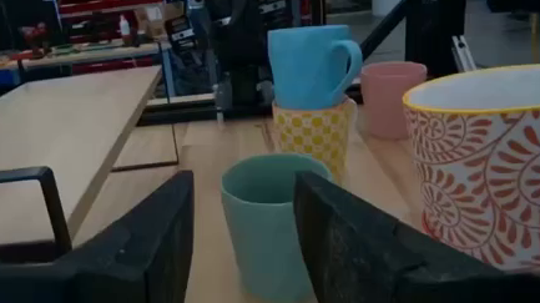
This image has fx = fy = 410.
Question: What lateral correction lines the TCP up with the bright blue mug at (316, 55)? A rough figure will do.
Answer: Right 9 centimeters

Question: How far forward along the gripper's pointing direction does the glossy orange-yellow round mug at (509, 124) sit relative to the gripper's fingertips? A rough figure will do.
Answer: 6 centimeters

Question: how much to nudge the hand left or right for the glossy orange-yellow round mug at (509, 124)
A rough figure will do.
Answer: Right 11 centimeters

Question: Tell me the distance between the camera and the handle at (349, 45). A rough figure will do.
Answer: 38 centimeters

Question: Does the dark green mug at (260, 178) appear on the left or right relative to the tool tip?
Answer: Right

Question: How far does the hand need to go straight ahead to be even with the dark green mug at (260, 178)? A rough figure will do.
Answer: 20 centimeters

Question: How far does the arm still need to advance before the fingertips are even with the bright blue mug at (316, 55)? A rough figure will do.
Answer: 29 centimeters

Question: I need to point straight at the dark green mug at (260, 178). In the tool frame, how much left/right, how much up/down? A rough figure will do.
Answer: Right 3 centimeters, down 10 centimeters

